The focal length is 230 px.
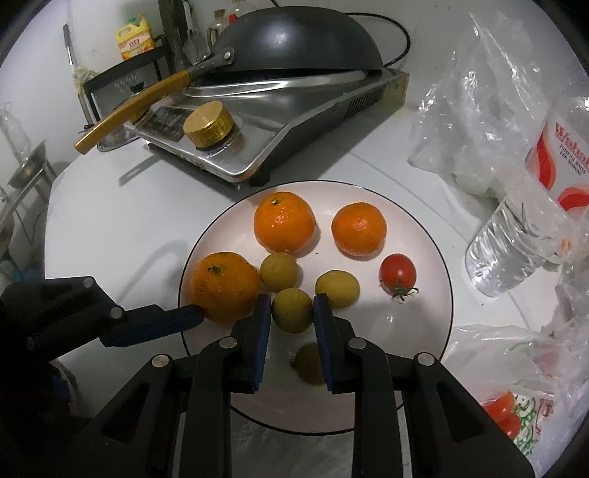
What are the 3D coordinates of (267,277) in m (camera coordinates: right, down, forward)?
(-0.015, 0.023, 0.137)

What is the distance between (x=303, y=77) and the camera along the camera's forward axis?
19.9cm

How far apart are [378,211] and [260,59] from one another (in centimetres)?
23.7

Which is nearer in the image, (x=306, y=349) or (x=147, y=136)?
(x=306, y=349)

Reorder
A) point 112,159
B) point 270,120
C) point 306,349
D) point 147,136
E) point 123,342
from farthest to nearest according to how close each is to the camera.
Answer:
point 112,159
point 147,136
point 270,120
point 306,349
point 123,342

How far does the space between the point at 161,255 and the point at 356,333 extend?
0.176 m

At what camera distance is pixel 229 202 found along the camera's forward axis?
21.8 cm

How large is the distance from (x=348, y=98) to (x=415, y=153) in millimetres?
113

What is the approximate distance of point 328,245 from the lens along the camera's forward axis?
172 mm

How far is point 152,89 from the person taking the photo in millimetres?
202

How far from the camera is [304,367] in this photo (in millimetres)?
118

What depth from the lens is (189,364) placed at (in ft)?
0.224

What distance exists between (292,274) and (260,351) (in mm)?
64

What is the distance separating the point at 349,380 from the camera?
2.55 inches

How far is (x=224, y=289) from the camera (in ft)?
0.378

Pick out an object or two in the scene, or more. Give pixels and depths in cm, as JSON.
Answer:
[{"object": "plate", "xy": [423, 235], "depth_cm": 14.3}]

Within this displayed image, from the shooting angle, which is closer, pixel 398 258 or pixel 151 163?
pixel 398 258

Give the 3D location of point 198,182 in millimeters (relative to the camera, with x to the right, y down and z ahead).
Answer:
(-107, -66, 242)
